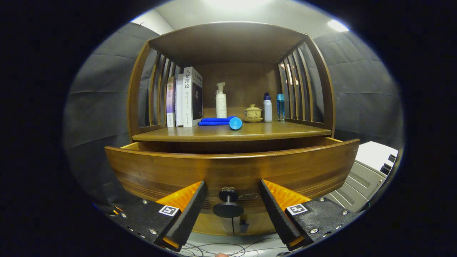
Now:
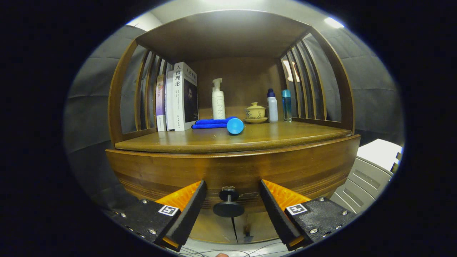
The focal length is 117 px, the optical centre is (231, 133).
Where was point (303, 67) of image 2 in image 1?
[296, 73]
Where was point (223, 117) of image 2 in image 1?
[225, 116]
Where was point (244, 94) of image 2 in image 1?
[244, 96]
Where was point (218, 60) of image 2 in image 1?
[222, 64]
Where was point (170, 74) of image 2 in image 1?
[180, 77]
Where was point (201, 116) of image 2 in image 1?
[205, 115]
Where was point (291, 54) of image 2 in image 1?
[287, 61]
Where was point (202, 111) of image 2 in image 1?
[206, 110]
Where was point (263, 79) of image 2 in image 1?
[261, 83]
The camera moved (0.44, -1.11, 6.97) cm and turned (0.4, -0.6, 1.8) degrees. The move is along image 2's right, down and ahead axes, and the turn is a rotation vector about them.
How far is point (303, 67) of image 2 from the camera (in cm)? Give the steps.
In image 1: (296, 73)
Lens distortion: too large to triangulate
Depth by eye ~ 28.5 cm
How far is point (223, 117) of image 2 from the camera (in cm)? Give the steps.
In image 1: (225, 116)
Lens distortion: small
Corrected for the turn = (225, 116) rotated by (-0.4, 0.6, -1.8) degrees = (226, 117)
Shift in x = 226 - 223 = 3 px, too small to triangulate
Depth by eye ~ 40.5 cm
